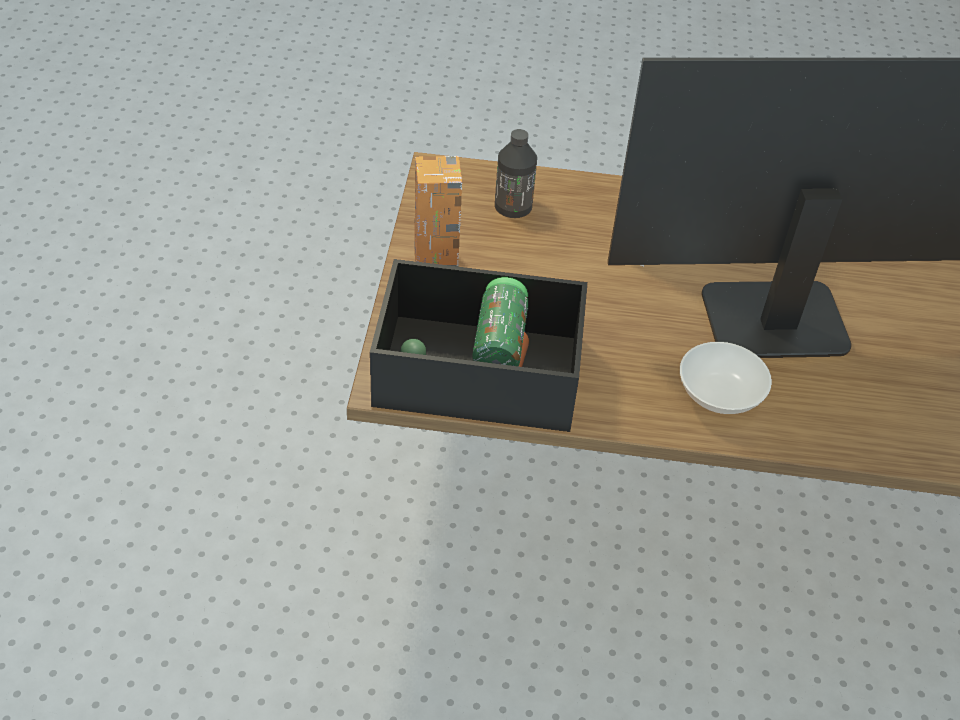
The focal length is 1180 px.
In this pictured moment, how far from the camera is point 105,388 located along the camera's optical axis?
2646 mm

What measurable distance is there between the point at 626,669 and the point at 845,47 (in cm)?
237.2

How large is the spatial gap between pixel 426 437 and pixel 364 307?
43.1 centimetres

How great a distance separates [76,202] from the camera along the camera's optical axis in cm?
307.2

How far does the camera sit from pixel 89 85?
3.426 m

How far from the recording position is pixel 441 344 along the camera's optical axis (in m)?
1.860

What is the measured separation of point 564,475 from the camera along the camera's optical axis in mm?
2542

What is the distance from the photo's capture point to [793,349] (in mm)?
1881

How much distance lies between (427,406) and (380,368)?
0.326ft

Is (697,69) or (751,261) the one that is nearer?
(697,69)

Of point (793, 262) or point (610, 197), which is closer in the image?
point (793, 262)

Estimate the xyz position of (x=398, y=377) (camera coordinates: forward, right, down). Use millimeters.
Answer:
(1714, -118, 25)

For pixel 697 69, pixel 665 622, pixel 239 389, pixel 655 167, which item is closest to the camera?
pixel 697 69

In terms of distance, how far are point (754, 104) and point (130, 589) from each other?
1.491 m

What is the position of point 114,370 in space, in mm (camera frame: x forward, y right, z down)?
(2684, -831, 24)

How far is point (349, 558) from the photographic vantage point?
237.3cm

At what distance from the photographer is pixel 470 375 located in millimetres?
1691
